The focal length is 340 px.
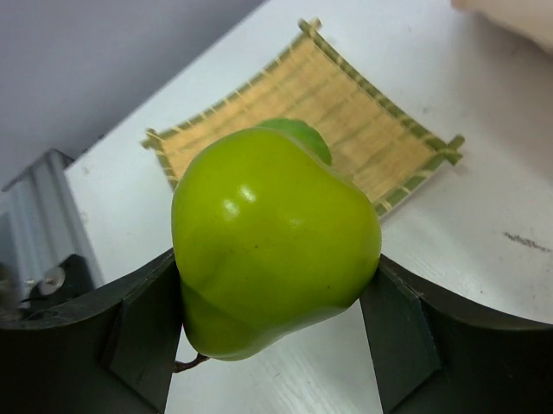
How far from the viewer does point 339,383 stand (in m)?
0.224

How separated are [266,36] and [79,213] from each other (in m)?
0.300

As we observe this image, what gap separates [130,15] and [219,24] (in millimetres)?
121

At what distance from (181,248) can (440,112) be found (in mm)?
261

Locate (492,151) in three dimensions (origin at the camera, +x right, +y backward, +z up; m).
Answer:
(0.165, -0.254, 0.041)

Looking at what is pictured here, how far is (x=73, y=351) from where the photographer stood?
2.42 inches

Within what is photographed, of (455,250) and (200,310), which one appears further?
(455,250)

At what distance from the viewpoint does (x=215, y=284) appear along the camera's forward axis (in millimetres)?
101

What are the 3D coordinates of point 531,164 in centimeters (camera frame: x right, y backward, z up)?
(18.4, -24.0, 3.0)

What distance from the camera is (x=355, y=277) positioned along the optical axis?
10.3cm

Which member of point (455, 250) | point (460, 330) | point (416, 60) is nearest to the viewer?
point (460, 330)

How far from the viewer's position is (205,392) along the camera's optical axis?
0.825 feet

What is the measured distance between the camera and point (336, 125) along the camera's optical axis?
1.006ft

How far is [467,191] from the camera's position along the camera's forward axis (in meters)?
0.248

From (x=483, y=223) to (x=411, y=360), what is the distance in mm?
189

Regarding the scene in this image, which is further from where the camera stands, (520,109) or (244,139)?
(520,109)

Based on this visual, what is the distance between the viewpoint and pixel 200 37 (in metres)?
0.483

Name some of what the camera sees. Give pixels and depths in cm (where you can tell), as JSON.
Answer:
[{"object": "bumpy green fruit", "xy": [302, 134]}, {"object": "pear-like fruit", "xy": [272, 238], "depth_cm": 9.3}, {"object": "table", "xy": [484, 224], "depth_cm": 23.4}, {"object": "mat", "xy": [346, 112], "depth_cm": 30.8}]
